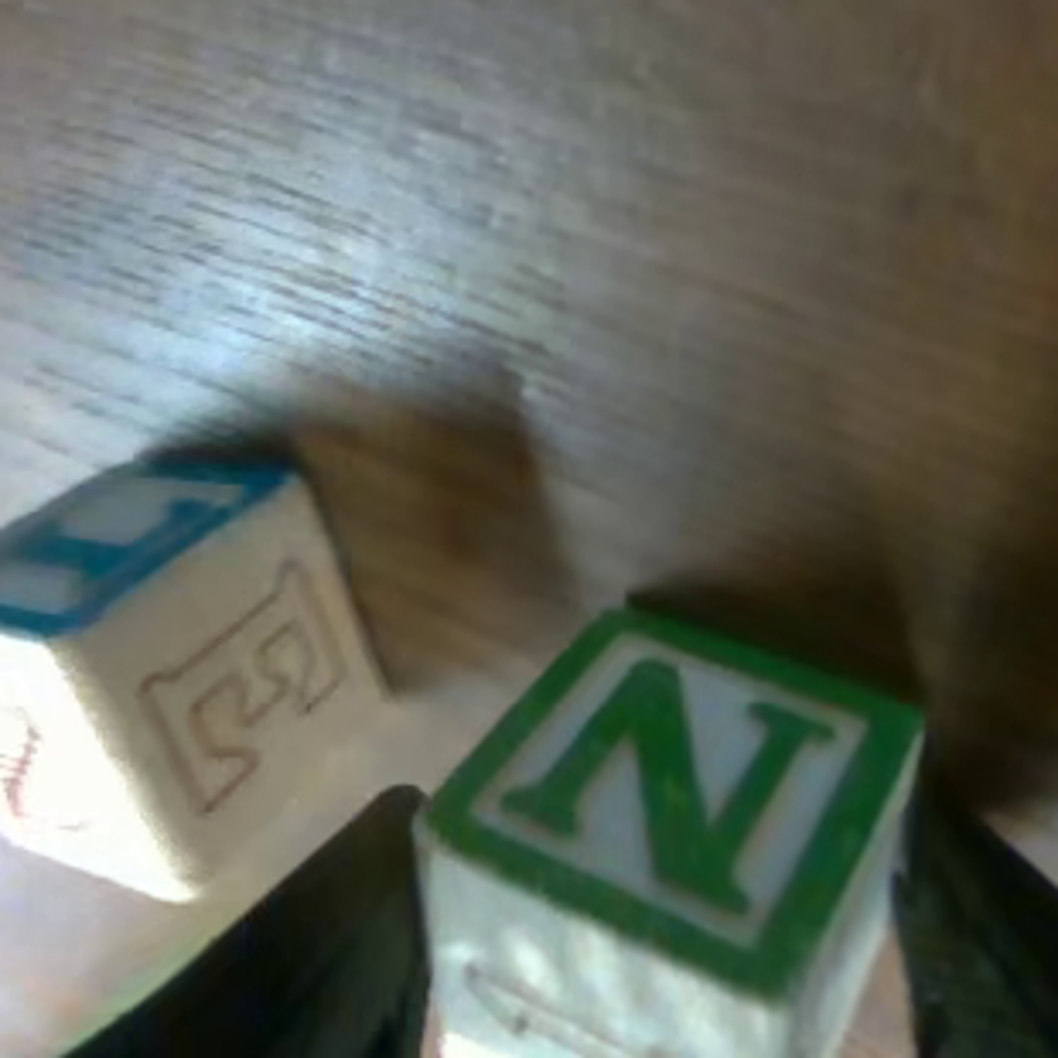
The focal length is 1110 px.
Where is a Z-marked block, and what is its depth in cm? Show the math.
Position in the image: (660, 837)
Endpoints: (432, 811), (888, 895)
Apparent size = √((888 - 432)² + (895 - 811)²) = 464 px
True size ≈ 3.6 cm
Distance = focal length × true size / apparent size = 1110 × 3.6 / 464 = 8.6 cm
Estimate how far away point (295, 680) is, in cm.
11.2
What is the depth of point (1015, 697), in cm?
8.6
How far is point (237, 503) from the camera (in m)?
0.110
